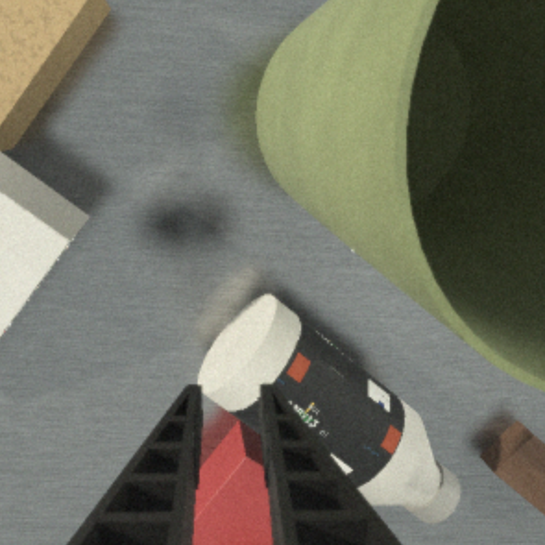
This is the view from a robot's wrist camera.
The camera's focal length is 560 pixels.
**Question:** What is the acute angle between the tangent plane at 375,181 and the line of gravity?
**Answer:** 0 deg

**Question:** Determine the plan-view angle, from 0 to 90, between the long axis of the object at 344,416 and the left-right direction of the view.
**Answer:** 42 deg

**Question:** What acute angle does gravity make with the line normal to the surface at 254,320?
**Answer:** 90 deg

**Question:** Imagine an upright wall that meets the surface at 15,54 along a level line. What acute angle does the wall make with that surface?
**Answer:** 90 deg

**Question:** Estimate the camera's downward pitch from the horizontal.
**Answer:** 71 deg

